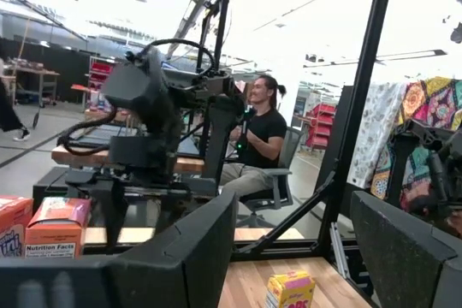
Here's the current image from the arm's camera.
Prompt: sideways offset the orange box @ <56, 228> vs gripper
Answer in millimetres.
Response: Left: 206 mm.

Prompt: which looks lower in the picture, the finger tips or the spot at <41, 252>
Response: The spot at <41, 252>.

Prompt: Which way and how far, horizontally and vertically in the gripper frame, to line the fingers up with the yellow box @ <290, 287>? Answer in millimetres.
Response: Right: 20 mm and down: 314 mm.

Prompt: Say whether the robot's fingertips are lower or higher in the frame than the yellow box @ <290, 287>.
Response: Higher.

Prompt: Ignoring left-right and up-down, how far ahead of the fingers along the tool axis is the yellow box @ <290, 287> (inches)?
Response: 10.6 in.

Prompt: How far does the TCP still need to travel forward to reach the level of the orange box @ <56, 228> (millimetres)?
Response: 114 mm.

